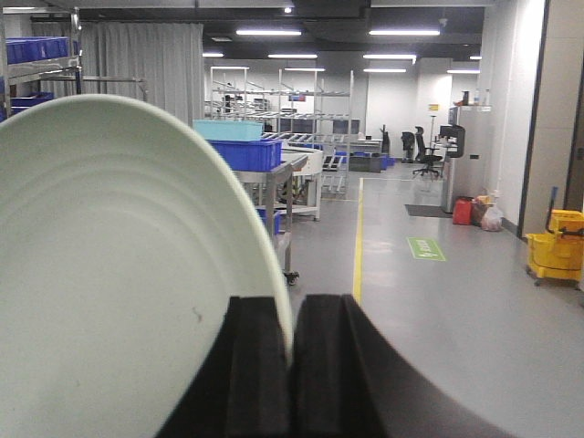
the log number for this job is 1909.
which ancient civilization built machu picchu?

machu picchu was built by the inca.

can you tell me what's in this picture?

a big pale plate-like object and dark gripper fingers are up close, with a large workshop-style room with shelves, bins and a grey floor behind them.

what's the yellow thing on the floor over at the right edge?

looks like a mop bucket cart

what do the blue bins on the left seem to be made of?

they look like they're made of plastic.

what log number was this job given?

the job's log number is 1909.

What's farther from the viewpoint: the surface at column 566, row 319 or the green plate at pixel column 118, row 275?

Between the surface at column 566, row 319 and the green plate at pixel column 118, row 275, the greater distance from the camera belongs to the surface at column 566, row 319.

